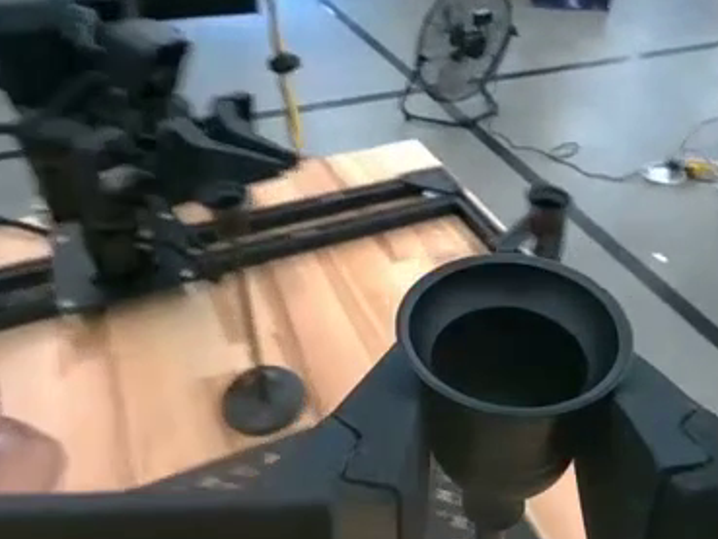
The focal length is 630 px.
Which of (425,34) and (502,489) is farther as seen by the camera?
(425,34)

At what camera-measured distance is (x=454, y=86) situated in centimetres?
276.2

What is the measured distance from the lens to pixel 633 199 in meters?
2.27

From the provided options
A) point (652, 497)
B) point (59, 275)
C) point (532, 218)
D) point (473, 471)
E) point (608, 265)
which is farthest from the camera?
point (608, 265)

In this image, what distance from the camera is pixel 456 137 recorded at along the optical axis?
2.66m

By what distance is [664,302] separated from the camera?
6.042ft

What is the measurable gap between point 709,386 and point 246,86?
233.3 centimetres

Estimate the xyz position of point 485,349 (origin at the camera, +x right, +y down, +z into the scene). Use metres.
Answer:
(0.022, 0.014, 0.107)

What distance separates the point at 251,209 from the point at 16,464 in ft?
1.15

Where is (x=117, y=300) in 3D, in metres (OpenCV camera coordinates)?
(-0.225, 0.029, 0.626)

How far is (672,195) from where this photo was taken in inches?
89.92

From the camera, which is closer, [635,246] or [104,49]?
[104,49]

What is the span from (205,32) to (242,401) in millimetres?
3392

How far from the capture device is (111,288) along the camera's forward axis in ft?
2.04

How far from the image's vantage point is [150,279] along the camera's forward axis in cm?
63.5

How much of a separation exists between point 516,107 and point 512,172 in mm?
587

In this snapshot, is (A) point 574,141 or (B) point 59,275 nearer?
(B) point 59,275

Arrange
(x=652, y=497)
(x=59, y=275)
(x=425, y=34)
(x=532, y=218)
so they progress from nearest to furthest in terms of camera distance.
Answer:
(x=652, y=497), (x=532, y=218), (x=59, y=275), (x=425, y=34)

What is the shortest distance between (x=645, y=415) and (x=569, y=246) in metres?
2.11

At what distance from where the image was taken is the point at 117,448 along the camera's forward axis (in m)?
0.51

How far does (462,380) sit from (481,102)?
2.96 metres

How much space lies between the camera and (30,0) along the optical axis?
1.389 feet

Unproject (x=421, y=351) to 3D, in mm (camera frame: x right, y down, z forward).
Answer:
(10, 12, 96)
